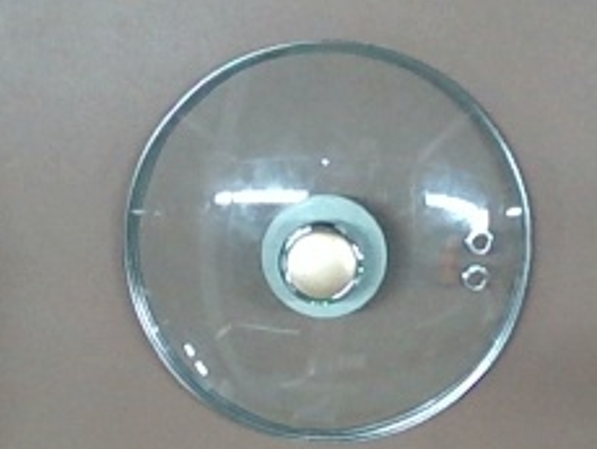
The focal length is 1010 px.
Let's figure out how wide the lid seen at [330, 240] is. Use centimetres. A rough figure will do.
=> Close to 24 cm.
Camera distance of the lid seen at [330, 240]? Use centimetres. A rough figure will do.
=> It's about 54 cm away.
